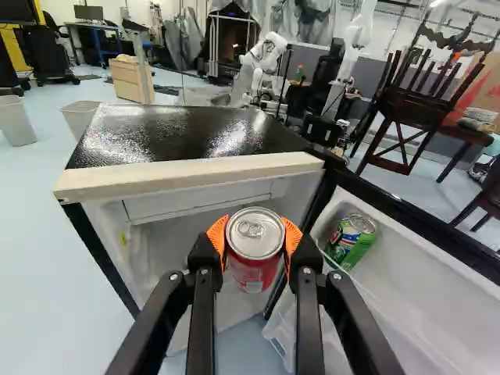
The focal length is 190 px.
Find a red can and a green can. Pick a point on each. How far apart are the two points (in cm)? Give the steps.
Red can: at (255, 228), depth ≈ 15.6 cm
Green can: at (355, 236), depth ≈ 33.2 cm
Difference in the image plane ≈ 18.1 cm
Depth difference = 33.2 - 15.6 = 17.6 cm
Distance = sqrt(difference in the image plane^2 + depth difference^2) = sqrt(18.1^2 + 17.6^2) = 25.2 cm
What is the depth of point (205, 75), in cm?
522.0
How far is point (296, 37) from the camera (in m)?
3.064
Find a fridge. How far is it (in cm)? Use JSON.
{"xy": [151, 175], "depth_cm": 26.6}
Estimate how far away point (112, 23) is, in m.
4.510
